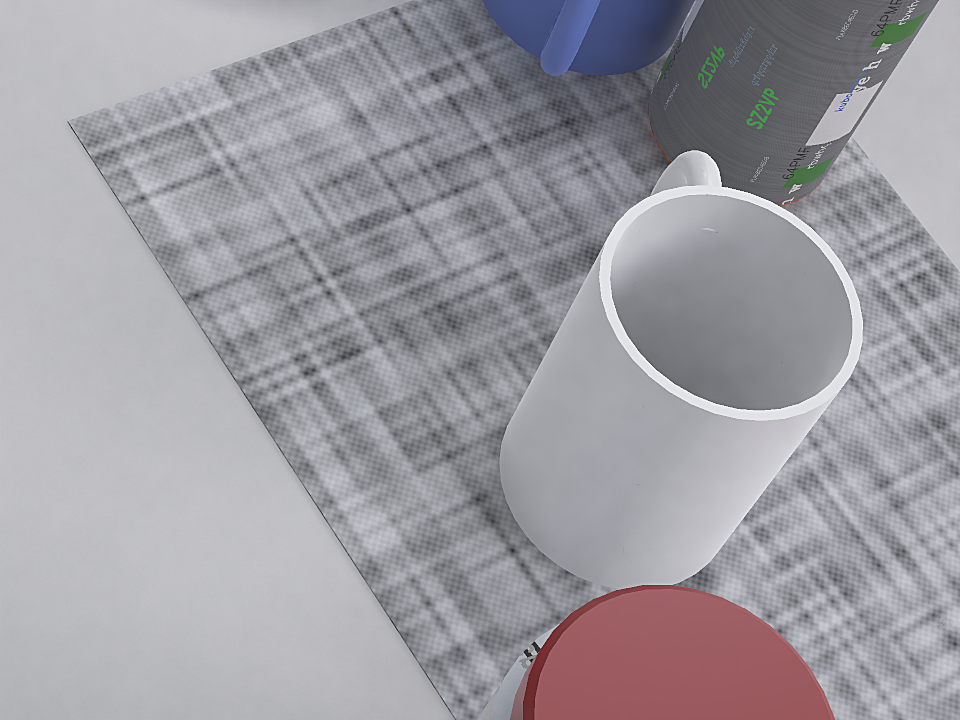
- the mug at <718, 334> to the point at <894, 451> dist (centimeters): 8.6
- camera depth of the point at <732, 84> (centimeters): 71.9
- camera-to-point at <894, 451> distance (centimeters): 72.7
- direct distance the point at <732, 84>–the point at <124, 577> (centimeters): 24.6
